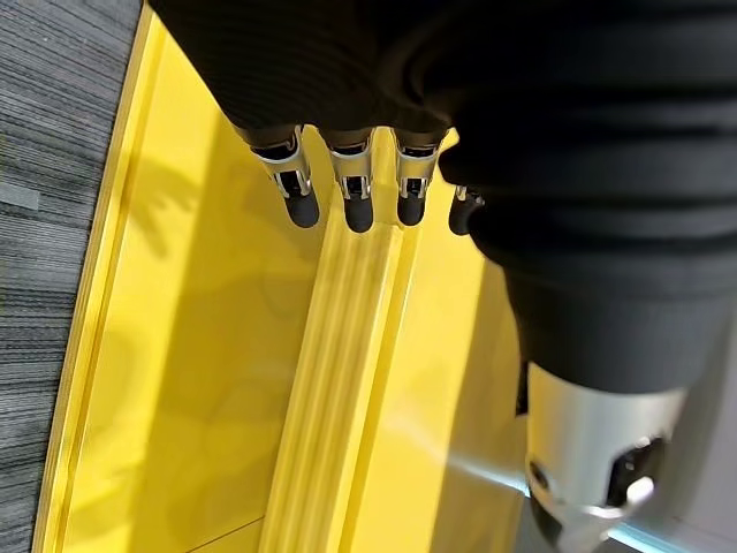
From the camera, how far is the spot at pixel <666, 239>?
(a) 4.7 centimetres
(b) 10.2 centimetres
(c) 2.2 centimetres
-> a
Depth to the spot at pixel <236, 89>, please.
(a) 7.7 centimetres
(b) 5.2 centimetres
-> a
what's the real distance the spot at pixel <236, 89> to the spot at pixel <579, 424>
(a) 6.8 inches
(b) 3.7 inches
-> b
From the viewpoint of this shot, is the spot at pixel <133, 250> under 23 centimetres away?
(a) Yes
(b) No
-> b
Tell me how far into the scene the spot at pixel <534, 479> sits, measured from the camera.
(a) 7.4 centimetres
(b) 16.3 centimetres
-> a
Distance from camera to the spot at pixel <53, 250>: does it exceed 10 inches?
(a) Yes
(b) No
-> a
